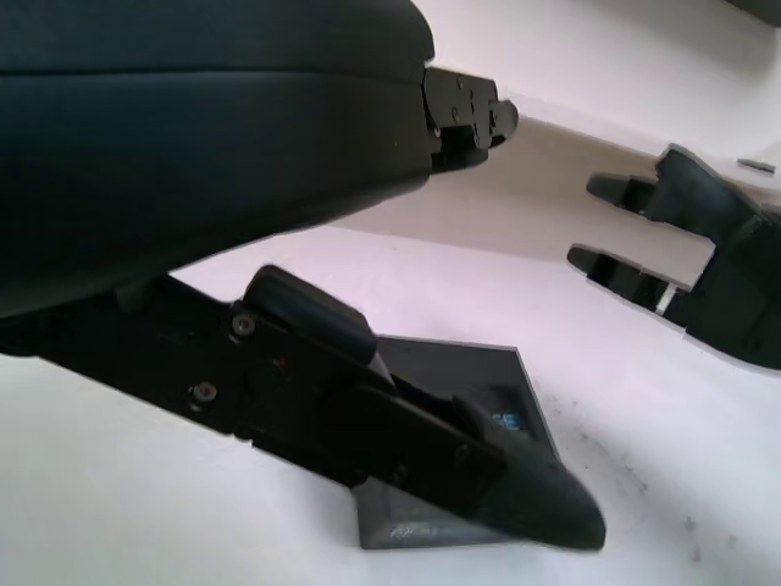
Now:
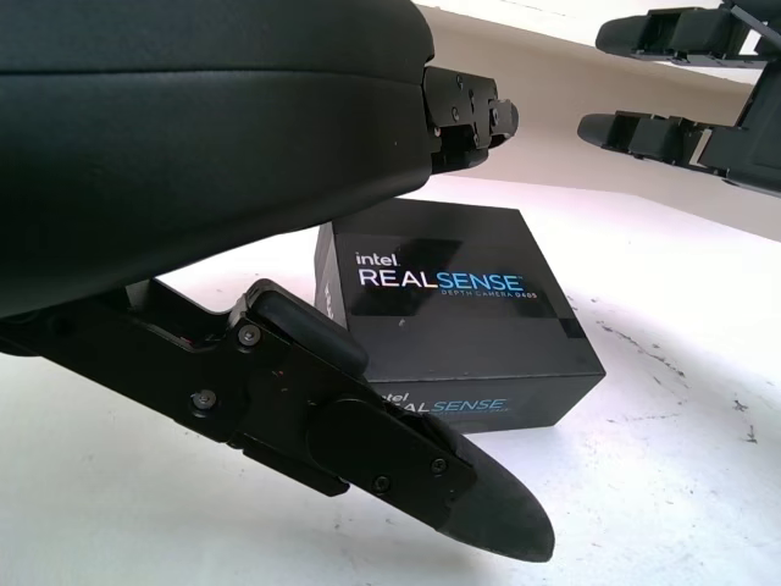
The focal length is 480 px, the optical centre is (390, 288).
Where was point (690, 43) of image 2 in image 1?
[662, 215]
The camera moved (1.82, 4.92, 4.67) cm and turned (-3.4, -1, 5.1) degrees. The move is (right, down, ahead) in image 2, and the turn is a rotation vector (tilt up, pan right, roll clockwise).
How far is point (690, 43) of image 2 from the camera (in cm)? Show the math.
Match in image 1: (662, 215)
Lens distortion: small
Corrected for the turn = (662, 215) rotated by (3.4, 1, -5.1) degrees = (668, 160)
Disparity in y = 160 - 43 = 117 px
Pixels from centre = 160 - 288 = -128 px
Depth = (focal length × move down - pixels from centre × move ahead) / disparity = (480 × 4.92 - (-128) × 4.67) / 117 = (2361.6 - (-597.76)) / 117 = 2959.36 / 117 = 25.3 cm
